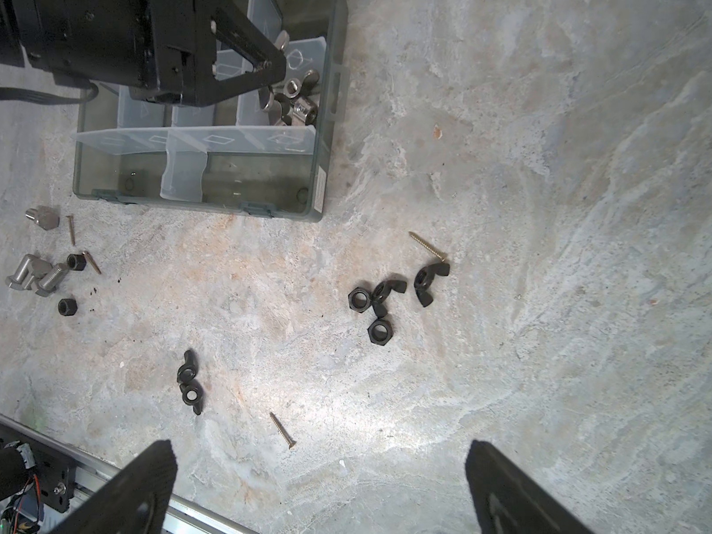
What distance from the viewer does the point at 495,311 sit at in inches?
10.55

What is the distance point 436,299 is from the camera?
278 mm

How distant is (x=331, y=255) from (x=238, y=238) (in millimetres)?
110

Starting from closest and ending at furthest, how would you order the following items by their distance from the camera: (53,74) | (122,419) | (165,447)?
1. (165,447)
2. (53,74)
3. (122,419)

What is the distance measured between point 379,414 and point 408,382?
0.133 feet

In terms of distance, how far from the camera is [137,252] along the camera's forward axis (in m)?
0.351

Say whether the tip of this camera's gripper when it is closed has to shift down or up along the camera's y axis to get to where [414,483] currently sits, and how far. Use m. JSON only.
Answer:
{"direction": "down", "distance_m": 0.130}

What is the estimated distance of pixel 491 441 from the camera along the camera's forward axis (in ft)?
0.864

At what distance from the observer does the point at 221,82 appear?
0.636 feet

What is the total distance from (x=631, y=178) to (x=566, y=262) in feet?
0.228

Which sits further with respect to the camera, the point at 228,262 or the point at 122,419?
the point at 122,419

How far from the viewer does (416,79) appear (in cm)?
29.1

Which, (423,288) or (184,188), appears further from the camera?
(184,188)

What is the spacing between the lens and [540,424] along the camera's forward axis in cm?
25.7

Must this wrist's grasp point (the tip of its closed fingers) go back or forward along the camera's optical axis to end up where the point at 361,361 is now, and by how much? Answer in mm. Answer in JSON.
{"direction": "forward", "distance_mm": 199}

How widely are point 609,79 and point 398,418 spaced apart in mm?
302

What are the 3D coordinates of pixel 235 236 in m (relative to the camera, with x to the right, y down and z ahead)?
(-0.136, -0.031, 0.323)

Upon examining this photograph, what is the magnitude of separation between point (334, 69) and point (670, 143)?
252mm

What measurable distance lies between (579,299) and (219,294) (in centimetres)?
33.5

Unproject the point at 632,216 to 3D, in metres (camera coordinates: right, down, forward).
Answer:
(0.202, -0.033, 0.254)

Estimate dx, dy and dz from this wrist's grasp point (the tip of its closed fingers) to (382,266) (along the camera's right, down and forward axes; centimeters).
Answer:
(3.5, -5.5, 19.9)

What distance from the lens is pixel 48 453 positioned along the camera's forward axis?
0.358 m

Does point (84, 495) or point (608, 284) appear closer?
point (608, 284)

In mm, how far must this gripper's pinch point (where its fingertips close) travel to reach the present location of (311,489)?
259

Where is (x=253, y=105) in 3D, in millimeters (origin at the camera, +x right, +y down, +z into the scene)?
(-98, -141, 281)

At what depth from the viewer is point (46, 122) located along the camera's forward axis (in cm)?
39.4

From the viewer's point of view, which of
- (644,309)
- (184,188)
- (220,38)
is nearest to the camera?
(220,38)
